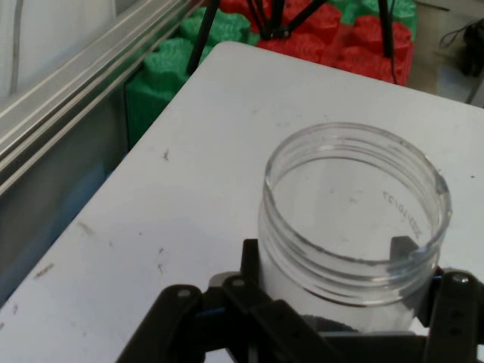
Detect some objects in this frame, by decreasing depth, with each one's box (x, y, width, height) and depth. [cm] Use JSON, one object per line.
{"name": "red plastic block", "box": [283, 0, 59, 44], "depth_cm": 92.0}
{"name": "red plastic block", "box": [349, 15, 63, 44], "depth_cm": 91.7}
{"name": "red plastic block", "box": [402, 42, 12, 43], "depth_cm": 89.9}
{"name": "green plastic block", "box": [247, 33, 13, 13], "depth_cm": 88.2}
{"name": "red plastic block", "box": [319, 23, 34, 44], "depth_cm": 87.4}
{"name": "green plastic block", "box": [179, 8, 71, 39], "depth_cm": 85.8}
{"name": "red plastic block", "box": [257, 33, 69, 30], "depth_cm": 84.5}
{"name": "black tripod", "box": [187, 0, 206, 75], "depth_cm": 83.4}
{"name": "red plastic block", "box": [336, 46, 72, 39], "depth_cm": 83.1}
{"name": "green plastic block", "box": [199, 45, 14, 20], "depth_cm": 80.6}
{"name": "green plastic block", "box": [126, 38, 67, 109], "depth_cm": 73.5}

